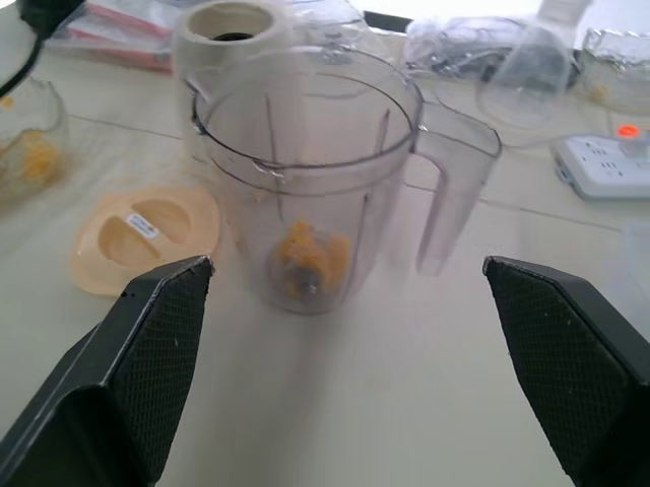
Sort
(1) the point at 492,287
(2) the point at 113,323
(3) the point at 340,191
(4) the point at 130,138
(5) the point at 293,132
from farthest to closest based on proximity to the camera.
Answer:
(4) the point at 130,138, (5) the point at 293,132, (3) the point at 340,191, (1) the point at 492,287, (2) the point at 113,323

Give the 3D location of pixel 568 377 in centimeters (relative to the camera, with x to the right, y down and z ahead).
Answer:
(4.3, 2.3, 6.8)

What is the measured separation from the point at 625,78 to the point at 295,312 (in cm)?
53.8

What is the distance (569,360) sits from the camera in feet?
0.222

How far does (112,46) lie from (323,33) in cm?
31.0

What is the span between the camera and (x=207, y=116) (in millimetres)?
223

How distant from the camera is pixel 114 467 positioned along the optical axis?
0.059 meters

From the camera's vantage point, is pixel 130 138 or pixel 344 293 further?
pixel 130 138

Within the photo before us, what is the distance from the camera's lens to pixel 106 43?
0.552 m

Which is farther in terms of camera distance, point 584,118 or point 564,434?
point 584,118

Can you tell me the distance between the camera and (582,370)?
6.5cm

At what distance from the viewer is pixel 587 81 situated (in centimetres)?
53.7

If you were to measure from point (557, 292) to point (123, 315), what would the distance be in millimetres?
76

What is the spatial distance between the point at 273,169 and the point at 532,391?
13.4cm

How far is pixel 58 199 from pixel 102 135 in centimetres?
10.8

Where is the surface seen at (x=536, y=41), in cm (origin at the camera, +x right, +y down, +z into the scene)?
(26.3, -24.4, 48.4)

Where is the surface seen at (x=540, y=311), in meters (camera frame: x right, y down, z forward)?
(0.042, 0.014, 0.076)

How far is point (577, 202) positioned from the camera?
420 millimetres

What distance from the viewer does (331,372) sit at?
28.9 centimetres

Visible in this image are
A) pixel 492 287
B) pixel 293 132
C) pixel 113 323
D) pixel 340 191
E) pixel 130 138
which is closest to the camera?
pixel 113 323

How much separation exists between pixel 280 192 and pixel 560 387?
0.476 ft

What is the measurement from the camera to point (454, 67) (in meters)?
0.568

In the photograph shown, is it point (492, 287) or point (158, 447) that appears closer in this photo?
point (158, 447)
